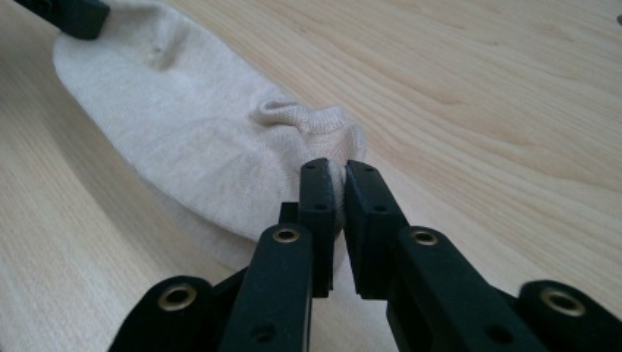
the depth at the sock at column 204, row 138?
About 12.2 cm from the camera.
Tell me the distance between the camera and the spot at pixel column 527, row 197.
Looks like 17.8 cm.
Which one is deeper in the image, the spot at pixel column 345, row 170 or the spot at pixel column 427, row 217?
The spot at pixel column 427, row 217 lies farther out.
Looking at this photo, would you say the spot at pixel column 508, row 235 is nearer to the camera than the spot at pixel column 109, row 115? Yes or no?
No
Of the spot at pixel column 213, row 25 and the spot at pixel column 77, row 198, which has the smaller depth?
The closer one is the spot at pixel column 77, row 198.
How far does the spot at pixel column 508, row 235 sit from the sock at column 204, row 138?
Straight line: 15.5 cm.
